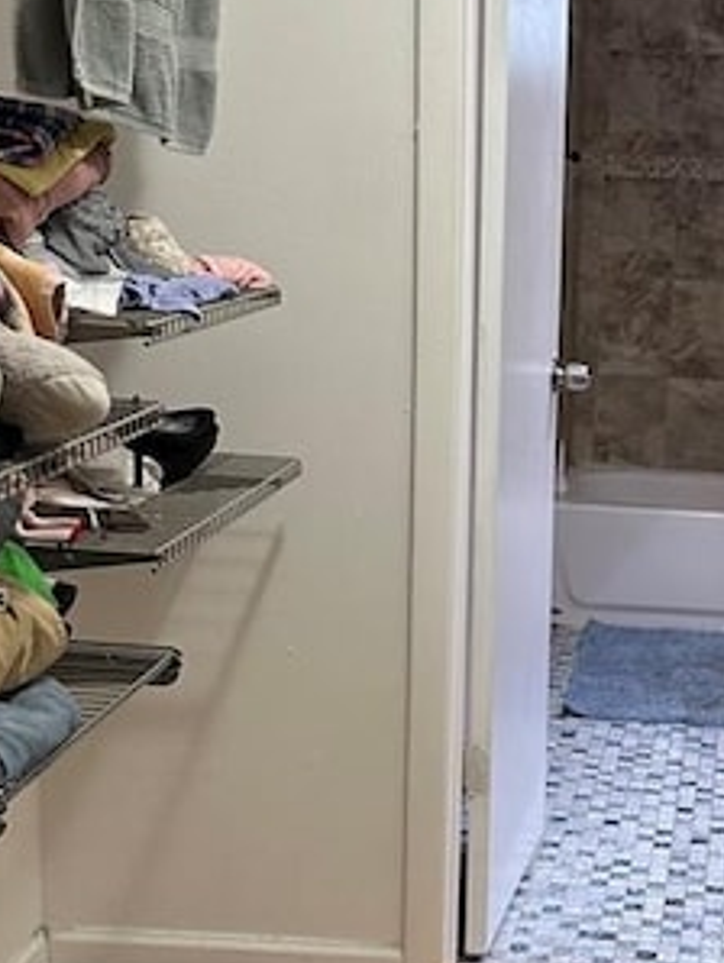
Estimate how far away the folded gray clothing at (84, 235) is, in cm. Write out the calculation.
Opposite edges: (96, 185), (96, 277)
Real size ≈ 10.4 cm
Apparent size = 277 − 185 = 92 px
Focal length ≈ 1810 px
Depth = focal length × real size / apparent size = 1810 × 10.4 / 92 = 204.6 cm
